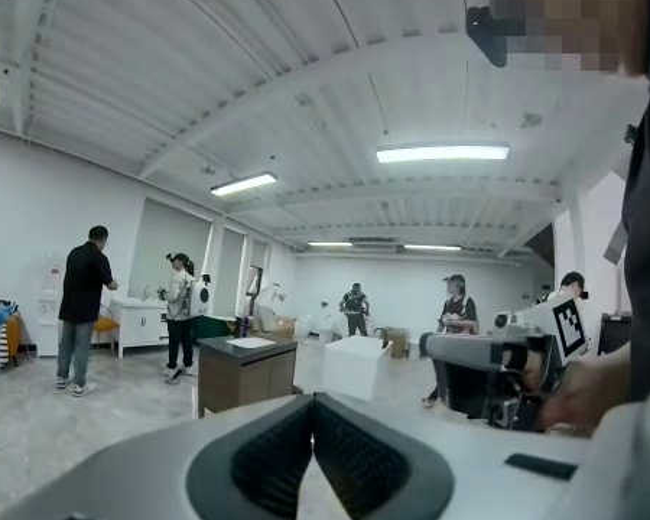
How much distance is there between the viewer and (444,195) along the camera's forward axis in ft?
8.778

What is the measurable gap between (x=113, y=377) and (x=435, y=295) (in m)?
6.023

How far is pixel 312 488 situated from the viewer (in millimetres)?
874

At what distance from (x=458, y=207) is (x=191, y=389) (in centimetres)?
445.9

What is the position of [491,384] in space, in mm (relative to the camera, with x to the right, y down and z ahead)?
(167, 116, 166)

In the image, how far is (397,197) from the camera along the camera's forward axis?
2906mm

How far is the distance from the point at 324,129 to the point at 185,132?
1505 millimetres

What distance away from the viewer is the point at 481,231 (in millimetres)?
3845

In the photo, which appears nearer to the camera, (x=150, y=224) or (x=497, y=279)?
(x=150, y=224)

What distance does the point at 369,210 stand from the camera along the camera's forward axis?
393.8 centimetres

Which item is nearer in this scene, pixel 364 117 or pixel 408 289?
pixel 364 117

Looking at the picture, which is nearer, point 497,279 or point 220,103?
point 220,103

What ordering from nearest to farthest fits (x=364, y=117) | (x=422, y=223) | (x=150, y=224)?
(x=364, y=117) → (x=150, y=224) → (x=422, y=223)

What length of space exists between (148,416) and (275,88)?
9.175ft

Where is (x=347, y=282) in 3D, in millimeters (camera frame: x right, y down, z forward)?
(595, 584, 5721)

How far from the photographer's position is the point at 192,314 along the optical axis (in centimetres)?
216.1

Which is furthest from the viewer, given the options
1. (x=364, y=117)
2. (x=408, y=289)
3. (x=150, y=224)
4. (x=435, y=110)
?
(x=408, y=289)

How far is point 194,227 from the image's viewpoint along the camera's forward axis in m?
3.798

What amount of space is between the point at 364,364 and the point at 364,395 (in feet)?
1.290

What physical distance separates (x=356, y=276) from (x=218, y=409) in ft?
15.666

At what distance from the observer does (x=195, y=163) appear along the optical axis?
2714 mm

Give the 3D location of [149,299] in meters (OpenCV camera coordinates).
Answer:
(-2.776, 0.560, 2.806)

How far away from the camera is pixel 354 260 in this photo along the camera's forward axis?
5767 millimetres
